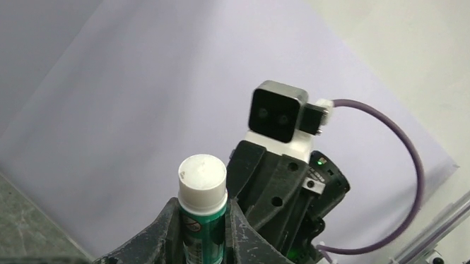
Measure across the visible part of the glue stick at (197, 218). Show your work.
Physical size ≈ 1.7 cm
Endpoints: (181, 218), (223, 218)
Size in the image = 223 − 181 = 42 px
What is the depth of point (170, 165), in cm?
82.7
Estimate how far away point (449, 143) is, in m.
0.86
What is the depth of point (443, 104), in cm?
84.8
